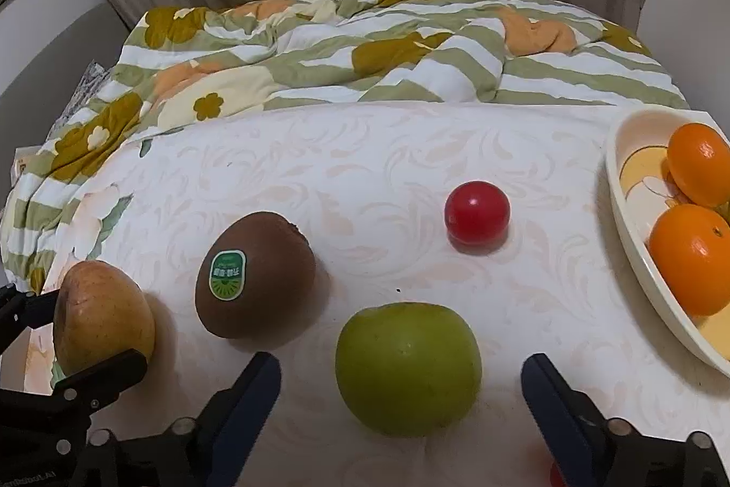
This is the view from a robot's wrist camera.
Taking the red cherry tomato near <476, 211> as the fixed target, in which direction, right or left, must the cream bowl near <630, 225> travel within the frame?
Left
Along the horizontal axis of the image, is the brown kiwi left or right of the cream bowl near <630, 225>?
Left
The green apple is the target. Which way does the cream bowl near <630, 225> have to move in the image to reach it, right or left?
Left
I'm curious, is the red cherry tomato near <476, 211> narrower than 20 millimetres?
No
